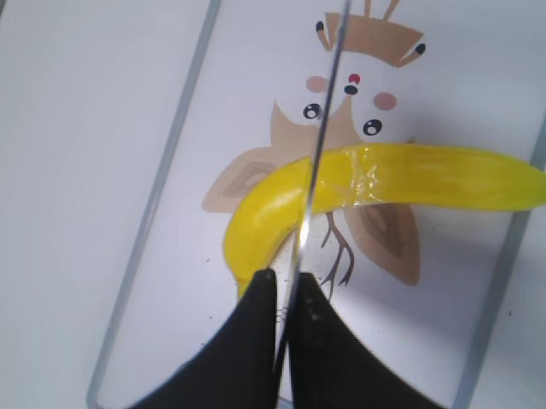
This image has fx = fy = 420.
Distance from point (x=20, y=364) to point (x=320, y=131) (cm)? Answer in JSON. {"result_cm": 27.3}
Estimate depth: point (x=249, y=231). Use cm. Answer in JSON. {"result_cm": 23.5}
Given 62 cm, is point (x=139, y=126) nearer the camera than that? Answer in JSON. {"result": true}
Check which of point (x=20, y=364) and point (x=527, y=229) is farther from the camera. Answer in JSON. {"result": "point (x=20, y=364)"}
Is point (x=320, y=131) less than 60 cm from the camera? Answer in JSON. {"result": true}
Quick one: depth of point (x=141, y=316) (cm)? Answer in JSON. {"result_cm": 28.1}
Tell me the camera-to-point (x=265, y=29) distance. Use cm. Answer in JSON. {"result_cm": 26.9}
